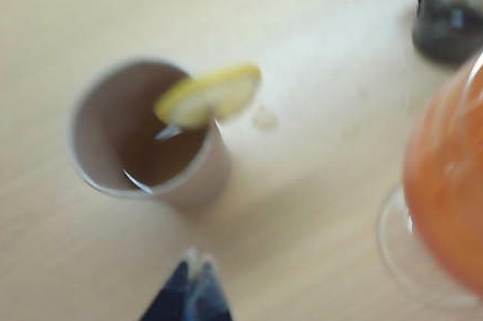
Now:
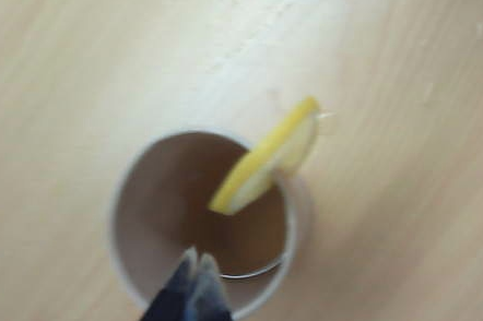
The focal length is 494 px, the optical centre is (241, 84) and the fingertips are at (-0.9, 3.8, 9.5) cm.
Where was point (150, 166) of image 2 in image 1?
[124, 80]
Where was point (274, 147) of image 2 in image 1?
[216, 82]
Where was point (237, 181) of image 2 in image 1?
[181, 95]
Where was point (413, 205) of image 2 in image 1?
[303, 204]
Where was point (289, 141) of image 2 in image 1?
[228, 85]
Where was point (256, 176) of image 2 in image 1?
[196, 100]
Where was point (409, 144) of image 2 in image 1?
[320, 159]
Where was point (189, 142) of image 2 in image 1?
[160, 73]
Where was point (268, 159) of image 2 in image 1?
[209, 90]
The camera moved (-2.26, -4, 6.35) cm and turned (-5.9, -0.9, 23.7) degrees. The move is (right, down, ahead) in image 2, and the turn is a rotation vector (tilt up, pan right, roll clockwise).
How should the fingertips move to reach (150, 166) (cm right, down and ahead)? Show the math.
Match in image 1: (124, 80)
Lens distortion: small
With the camera's turn undone = (124, 80) rotated by (5.9, 0.9, -23.7) degrees = (130, 76)
Shift in y = 76 - 166 = -90 px
Pixels from centre = 76 - 84 = -8 px
Depth = (focal length * move down - pixels from centre * move ahead) / shift = (494 * (-4) - (-8) * 6.35) / (-90) = (-1976 - (-50.8)) / (-90) = -1925.2 / (-90) = 21.4 cm
Right of the camera = (x - centre x) * depth / focal length = (150 - 241) * 21.4 / 494 = -3.9 cm
Down from the camera = (y - centre y) * depth / focal length = (166 - 84) * 21.4 / 494 = 3.6 cm
From the fingertips = (right, down, depth) - fingertips = (-3.9, 3.6, 21.4) - (-0.9, 3.8, 9.5) = (-3.0, -0.2, 11.9) cm
Between the fingers? no
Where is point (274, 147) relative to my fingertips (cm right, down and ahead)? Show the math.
Match in image 1: (216, 82)
Lens distortion: small
With the camera's turn undone = (216, 82) rotated by (5.9, 0.9, -23.7) degrees = (214, 41)
Shift in y = 41 - 147 = -106 px
Pixels from centre = 41 - 84 = -43 px
Depth = (focal length * move down - pixels from centre * move ahead) / shift = (494 * (-4) - (-43) * 6.35) / (-106) = (-1976 - (-273.05)) / (-106) = -1702.95 / (-106) = 16.1 cm
Right of the camera = (x - centre x) * depth / focal length = (274 - 241) * 16.1 / 494 = 1.1 cm
Down from the camera = (y - centre y) * depth / focal length = (147 - 84) * 16.1 / 494 = 2.1 cm
From the fingertips = (right, down, depth) - fingertips = (1.1, 2.1, 16.1) - (-0.9, 3.8, 9.5) = (2.0, -1.7, 6.6) cm
Between the fingers? no
